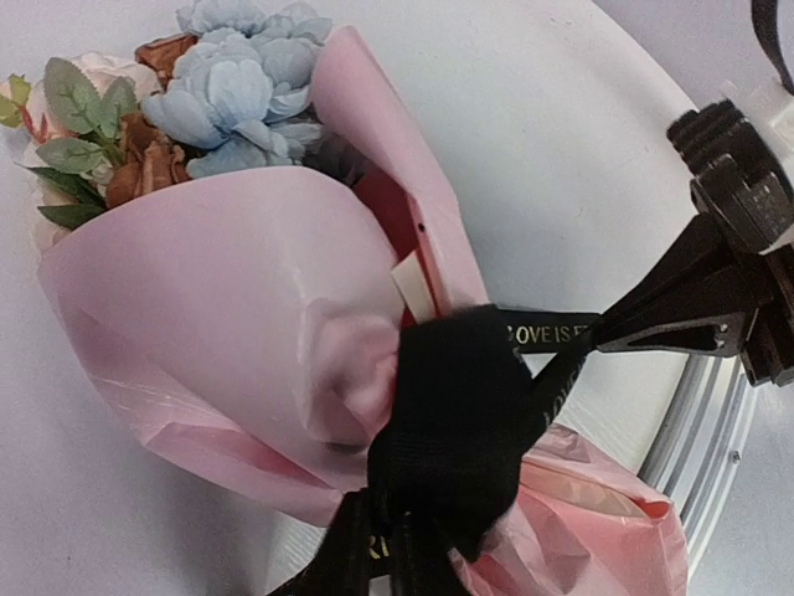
which way do i move the gripper sideways to get away from the gathered pink paper seen at (x=230, y=307)?
Answer: Right.
Say the robot moves its gripper 1 cm forward in the direction it's pointing. Would the fingertips end up past where they'd be level with the gathered pink paper seen at (x=230, y=307)? Answer yes or no.
Answer: No.
Are the robot's fingers to the left of the bouquet seen at (x=252, y=224)? Answer yes or no.
Answer: No.
Which vertical direction in image space increases the gripper's clearance from the gathered pink paper seen at (x=230, y=307)?
Answer: Down.
